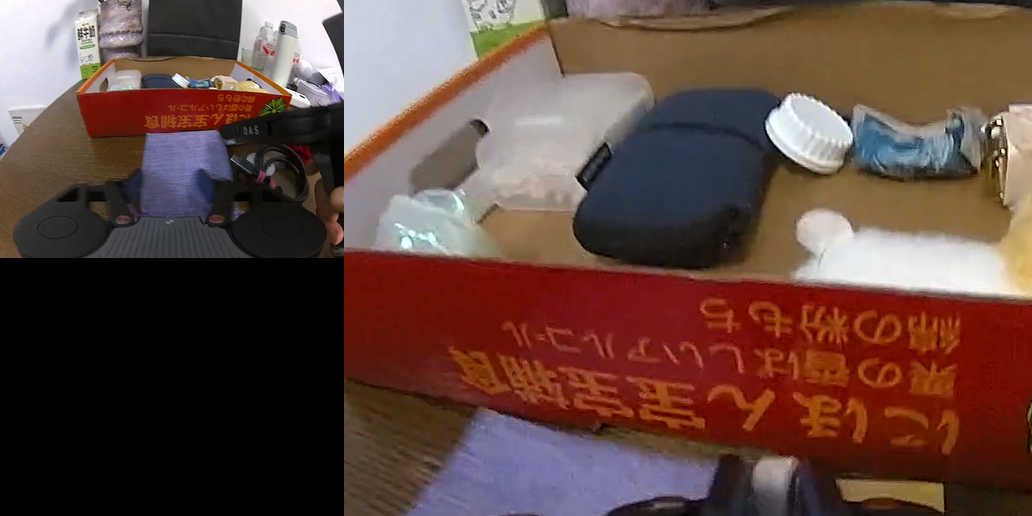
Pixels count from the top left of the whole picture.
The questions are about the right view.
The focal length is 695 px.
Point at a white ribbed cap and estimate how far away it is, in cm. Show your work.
Pixel: (809, 130)
Endpoints: (773, 108), (846, 160)
Size in pixels = √((846 − 773)² + (160 − 108)²) = 90 px
True size ≈ 4.1 cm
Distance from the camera = focal length × true size ÷ size in pixels = 695 × 4.1 ÷ 90 = 31.7 cm
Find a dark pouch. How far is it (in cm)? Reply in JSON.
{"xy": [670, 186], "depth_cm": 26.7}
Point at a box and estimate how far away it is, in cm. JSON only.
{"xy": [679, 363], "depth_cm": 17.1}
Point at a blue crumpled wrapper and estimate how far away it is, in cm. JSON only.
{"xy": [912, 145], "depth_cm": 30.5}
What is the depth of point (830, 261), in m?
0.183
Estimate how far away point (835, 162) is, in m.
0.312
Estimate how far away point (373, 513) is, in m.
0.191
